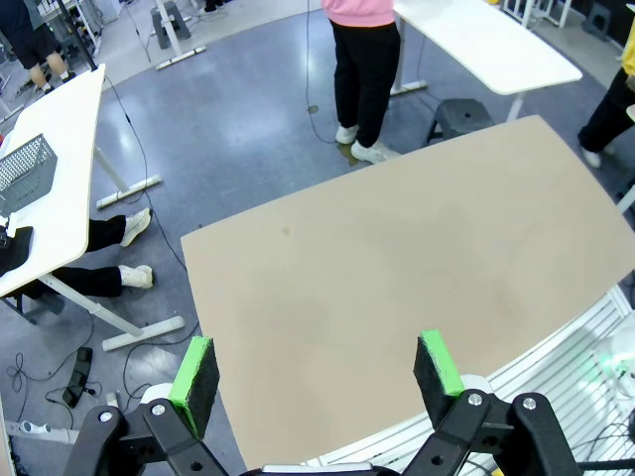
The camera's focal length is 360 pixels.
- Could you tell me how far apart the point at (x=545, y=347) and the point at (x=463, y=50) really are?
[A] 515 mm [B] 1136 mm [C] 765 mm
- B
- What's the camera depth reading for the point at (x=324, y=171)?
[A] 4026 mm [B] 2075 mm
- B
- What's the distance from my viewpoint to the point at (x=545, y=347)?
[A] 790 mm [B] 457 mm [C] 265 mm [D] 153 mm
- A
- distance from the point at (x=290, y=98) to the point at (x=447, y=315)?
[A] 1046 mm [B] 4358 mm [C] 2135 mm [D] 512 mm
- C
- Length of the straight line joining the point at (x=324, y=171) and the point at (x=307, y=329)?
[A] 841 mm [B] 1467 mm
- B
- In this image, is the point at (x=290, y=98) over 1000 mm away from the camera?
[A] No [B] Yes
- B
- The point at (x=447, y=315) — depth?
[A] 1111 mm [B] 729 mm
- B
